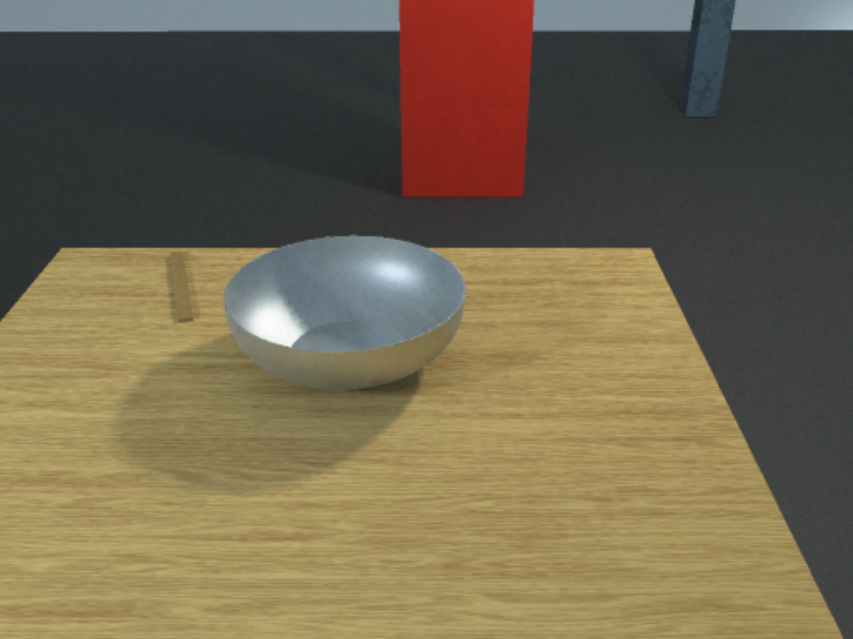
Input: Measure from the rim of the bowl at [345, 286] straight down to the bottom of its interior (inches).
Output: 2.8 inches.
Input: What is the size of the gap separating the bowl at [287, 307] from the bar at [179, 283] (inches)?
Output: 3.2 inches.
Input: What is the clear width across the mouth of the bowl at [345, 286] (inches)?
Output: 8.8 inches.
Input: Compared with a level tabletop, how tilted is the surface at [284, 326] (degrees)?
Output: 31°.
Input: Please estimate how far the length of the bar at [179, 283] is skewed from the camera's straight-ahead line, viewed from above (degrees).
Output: 17°.
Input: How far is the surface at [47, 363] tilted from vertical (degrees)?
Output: 90°.
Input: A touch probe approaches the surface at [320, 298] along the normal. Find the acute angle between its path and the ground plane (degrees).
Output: 52°.
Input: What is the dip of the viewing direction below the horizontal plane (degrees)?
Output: 31°.
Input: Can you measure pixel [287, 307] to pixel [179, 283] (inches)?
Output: 6.2 inches.
